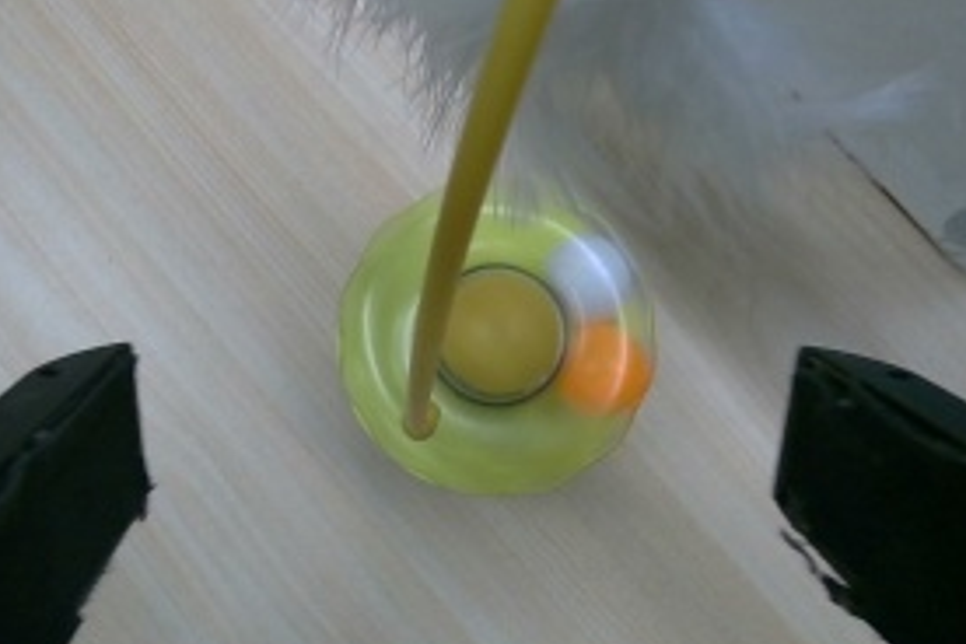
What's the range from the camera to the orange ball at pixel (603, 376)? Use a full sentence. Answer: Measured from the camera, the orange ball at pixel (603, 376) is 199 millimeters away.
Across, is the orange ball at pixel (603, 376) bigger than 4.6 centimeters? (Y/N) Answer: N
